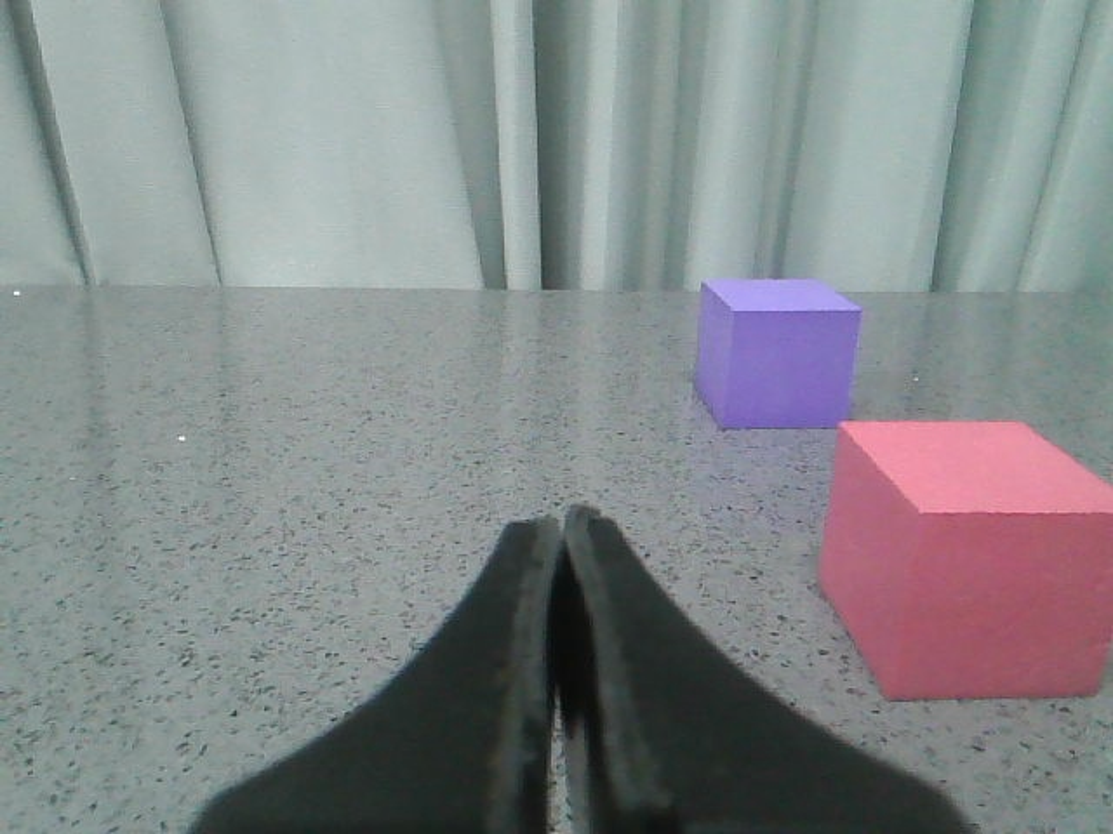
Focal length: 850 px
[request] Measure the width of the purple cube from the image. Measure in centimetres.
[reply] The real-world width of the purple cube is close to 7.8 cm.
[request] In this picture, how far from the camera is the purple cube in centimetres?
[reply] The range from the camera to the purple cube is 39.4 cm.
